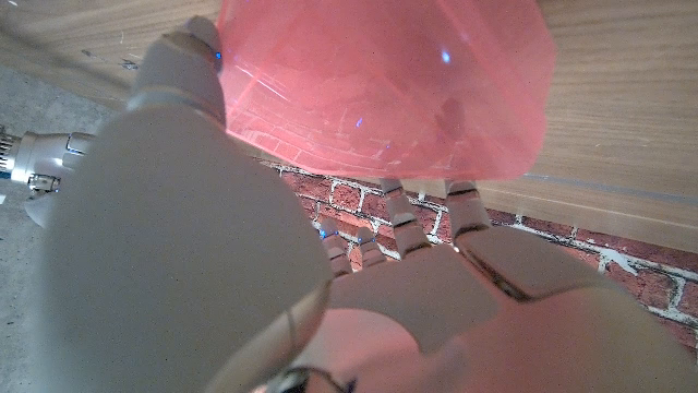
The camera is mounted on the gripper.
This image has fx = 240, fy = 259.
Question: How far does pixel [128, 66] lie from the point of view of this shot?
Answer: Approximately 0.307 m.

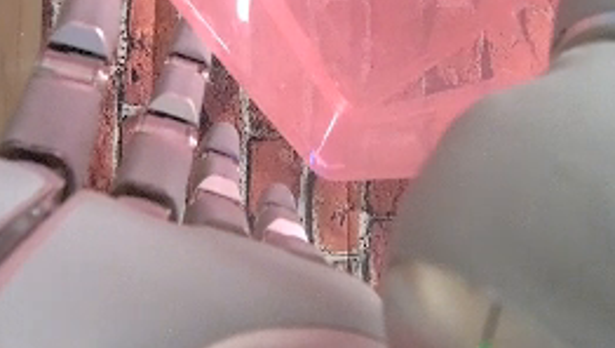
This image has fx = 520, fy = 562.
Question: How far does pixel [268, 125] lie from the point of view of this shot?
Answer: Approximately 0.585 m.

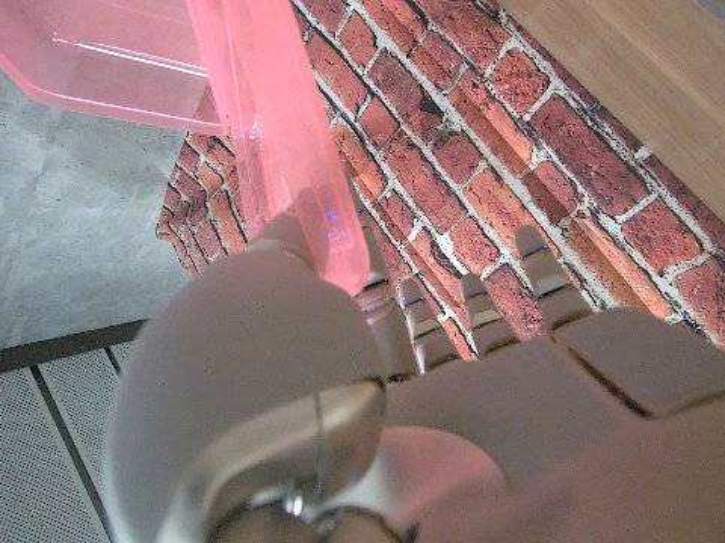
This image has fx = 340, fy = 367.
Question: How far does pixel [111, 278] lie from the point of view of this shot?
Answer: Approximately 1.269 m.

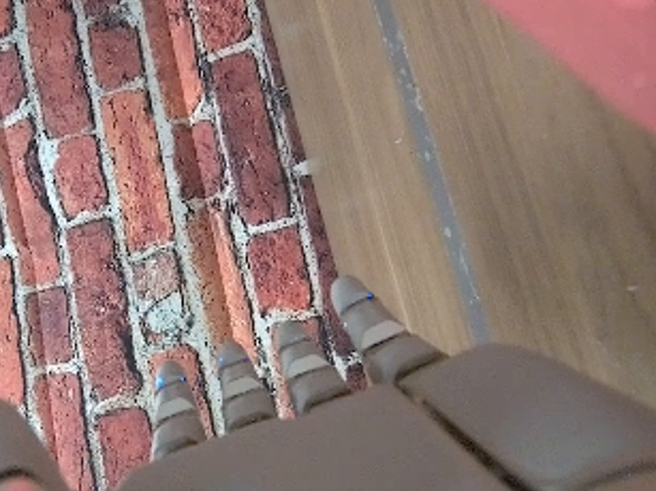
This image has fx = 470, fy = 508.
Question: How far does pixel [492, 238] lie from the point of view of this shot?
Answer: Approximately 0.235 m.

